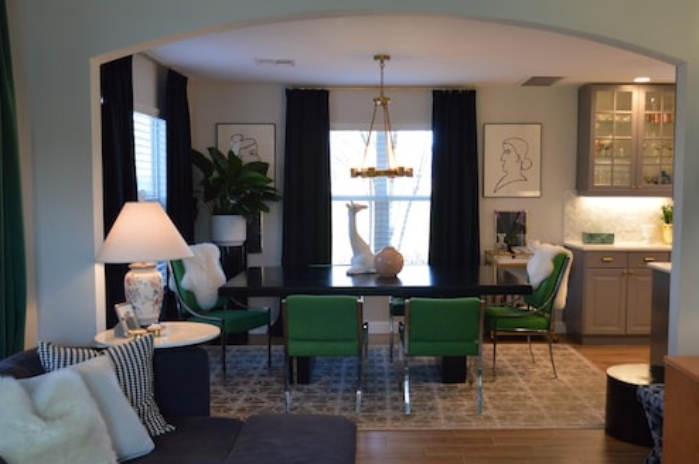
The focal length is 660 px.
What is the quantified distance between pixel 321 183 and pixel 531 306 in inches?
99.2

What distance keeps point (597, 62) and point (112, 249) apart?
408cm

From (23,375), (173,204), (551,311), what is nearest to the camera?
(23,375)

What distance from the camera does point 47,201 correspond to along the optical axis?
3.62 metres

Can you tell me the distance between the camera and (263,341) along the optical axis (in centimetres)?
657

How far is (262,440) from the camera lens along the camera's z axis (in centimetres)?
274

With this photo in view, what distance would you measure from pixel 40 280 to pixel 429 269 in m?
2.96

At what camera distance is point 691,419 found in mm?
2685

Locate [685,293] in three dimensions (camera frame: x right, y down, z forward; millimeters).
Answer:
(1894, 347, 3621)

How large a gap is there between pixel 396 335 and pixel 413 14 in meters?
3.83

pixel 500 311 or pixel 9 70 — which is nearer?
pixel 9 70

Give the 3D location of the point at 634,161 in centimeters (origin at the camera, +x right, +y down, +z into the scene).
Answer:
(280, -69, 635)

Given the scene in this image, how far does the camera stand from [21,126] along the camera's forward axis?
3.52m

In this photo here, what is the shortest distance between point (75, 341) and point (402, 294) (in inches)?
80.9

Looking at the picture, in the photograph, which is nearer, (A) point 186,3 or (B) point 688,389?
(B) point 688,389

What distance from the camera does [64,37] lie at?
11.9 ft

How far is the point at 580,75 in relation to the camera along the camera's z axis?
5.99m

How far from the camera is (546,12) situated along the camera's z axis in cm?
358

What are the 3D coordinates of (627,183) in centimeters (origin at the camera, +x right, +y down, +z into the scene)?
(274, -48, 638)

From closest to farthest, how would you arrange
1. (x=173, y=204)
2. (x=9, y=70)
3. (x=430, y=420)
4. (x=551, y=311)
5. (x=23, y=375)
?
1. (x=23, y=375)
2. (x=9, y=70)
3. (x=430, y=420)
4. (x=551, y=311)
5. (x=173, y=204)

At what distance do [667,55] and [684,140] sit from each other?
48cm

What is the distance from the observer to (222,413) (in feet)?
14.3

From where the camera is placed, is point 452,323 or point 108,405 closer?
point 108,405
